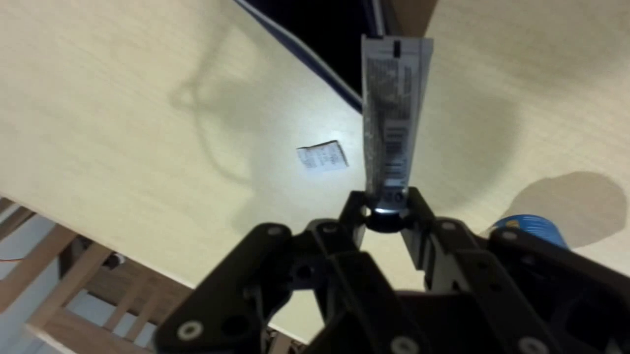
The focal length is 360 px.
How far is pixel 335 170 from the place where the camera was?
399 mm

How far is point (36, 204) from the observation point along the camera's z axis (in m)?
0.575

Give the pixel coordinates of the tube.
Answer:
(391, 113)

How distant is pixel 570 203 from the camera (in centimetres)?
35.3

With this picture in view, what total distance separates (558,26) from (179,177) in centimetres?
42.3

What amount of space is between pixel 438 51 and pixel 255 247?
25.9cm

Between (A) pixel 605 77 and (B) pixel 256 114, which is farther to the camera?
(B) pixel 256 114

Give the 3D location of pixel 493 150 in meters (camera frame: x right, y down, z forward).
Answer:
(0.166, -0.026, 0.340)

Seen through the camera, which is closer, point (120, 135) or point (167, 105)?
point (167, 105)

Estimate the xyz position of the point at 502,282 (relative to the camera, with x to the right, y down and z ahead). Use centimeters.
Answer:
(4.7, 2.7, 9.1)

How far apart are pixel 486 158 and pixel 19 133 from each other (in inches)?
22.94

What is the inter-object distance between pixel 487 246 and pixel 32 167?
2.024 feet

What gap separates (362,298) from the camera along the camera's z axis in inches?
3.38

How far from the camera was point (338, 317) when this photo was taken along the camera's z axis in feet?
0.290

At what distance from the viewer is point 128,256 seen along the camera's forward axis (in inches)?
23.64

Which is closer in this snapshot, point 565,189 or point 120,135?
point 565,189

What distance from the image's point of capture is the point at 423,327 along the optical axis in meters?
0.085

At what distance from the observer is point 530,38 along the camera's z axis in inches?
11.05
